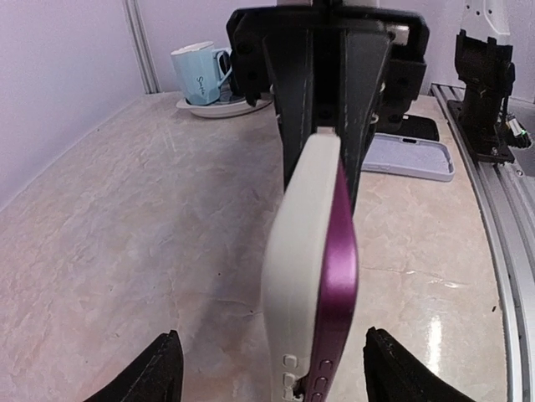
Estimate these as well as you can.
Input: can u tell if the saucer at (222, 107) is left or right of gripper
Output: Left
Input: Tell me the sideways distance I'd have to cover to line up with the cream case at (294, 276).
Output: 0.4 cm right
Input: How far to go forward till I'm level with the saucer at (222, 107)?
Output: 43.4 cm
